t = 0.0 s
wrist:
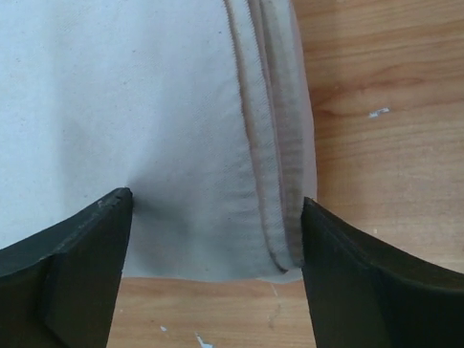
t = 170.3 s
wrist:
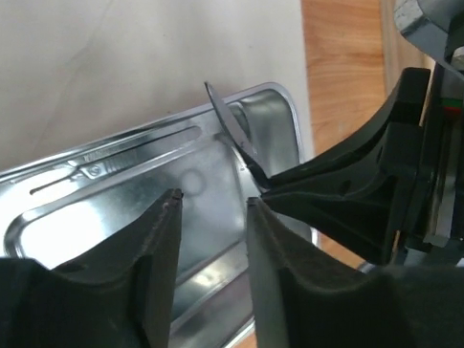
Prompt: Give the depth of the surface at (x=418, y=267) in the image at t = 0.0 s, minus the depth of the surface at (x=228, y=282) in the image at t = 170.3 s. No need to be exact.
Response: -225 mm

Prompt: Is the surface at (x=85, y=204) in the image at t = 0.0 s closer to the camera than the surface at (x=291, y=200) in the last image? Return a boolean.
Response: true

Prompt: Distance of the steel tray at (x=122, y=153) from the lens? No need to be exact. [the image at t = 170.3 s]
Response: approximately 233 mm

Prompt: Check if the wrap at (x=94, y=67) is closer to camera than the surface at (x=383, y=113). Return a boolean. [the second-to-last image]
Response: true

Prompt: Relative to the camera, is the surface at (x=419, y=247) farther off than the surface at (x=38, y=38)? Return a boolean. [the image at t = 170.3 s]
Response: false

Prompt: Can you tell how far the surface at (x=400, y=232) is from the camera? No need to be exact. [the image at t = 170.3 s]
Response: approximately 168 mm

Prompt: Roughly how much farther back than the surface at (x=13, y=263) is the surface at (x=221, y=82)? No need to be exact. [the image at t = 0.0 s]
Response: approximately 53 mm

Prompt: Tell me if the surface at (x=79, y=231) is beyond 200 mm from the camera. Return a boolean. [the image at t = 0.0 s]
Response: false

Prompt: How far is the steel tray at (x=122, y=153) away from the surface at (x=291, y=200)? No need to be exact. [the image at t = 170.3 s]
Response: approximately 108 mm

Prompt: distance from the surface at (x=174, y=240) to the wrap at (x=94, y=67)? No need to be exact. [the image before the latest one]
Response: approximately 77 mm

